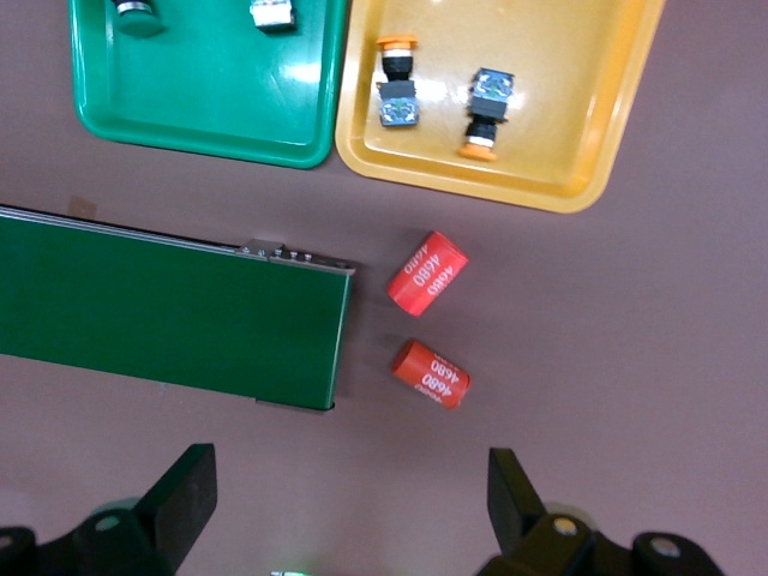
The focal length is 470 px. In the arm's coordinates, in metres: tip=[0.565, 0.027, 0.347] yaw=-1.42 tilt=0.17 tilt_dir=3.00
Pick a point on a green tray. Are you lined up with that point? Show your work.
Green tray: at (214, 87)
Where the gripper would land: (389, 255)
Gap right in the picture ≈ -0.173 m
Gap up in the picture ≈ 0.172 m
Picture right, in the arm's axes = (cos(yaw), sin(yaw)) = (cos(-1.42), sin(-1.42)) = (0.150, -0.989)
Picture up, in the arm's axes = (-sin(yaw), cos(yaw)) = (0.989, 0.150)
Move = gap right * picture right + gap up * picture up = -0.173 * (0.150, -0.989) + 0.172 * (0.989, 0.150) = (0.144, 0.197) m
Target = tip + move = (0.565, 0.027) + (0.144, 0.197) = (0.709, 0.224) m
Distance to move = sqrt(0.144^2 + 0.197^2) = 0.244 m
Lined up (within 0.02 m)? 0.244 >= 0.02, so no
